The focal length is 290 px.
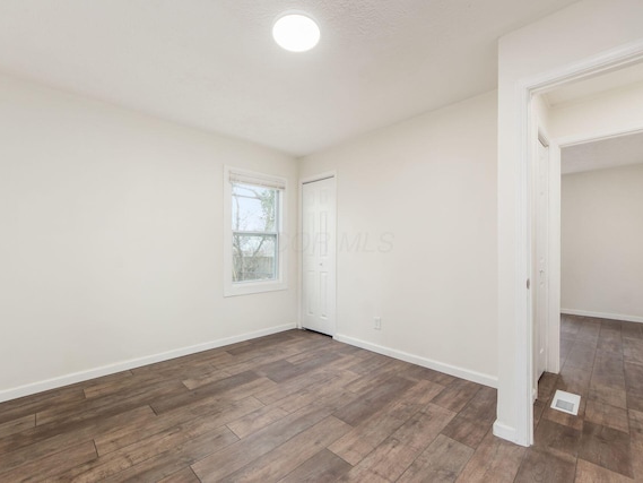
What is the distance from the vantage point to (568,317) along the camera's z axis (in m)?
4.98

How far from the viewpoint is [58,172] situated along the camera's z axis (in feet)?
8.28

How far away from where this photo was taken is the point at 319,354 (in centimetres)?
330

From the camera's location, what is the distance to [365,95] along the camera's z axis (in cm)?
261

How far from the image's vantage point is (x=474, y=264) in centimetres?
263

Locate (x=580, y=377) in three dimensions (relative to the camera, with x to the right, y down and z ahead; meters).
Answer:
(2.39, 1.25, 2.70)

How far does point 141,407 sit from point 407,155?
3278 millimetres

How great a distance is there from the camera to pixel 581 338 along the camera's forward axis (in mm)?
3818

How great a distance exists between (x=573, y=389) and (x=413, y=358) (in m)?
1.31

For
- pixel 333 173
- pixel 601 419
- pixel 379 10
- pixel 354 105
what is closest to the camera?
pixel 379 10

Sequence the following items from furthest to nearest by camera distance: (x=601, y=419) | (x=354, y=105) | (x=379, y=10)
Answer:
(x=354, y=105) > (x=601, y=419) > (x=379, y=10)

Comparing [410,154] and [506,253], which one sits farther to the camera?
[410,154]

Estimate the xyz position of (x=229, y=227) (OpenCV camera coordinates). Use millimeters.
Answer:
(-1137, -167, 3645)

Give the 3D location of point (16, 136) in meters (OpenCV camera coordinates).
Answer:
(-2.45, -0.84, 2.36)

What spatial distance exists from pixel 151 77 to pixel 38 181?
1289 mm

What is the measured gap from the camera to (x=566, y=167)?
4.77m

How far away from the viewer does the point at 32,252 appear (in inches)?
95.1

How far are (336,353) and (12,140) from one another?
3.50 m

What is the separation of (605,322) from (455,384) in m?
3.80

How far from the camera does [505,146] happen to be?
1823mm

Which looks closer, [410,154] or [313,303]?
[410,154]

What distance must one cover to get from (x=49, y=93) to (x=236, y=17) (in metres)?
1.98

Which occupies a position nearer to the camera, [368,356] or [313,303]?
[368,356]
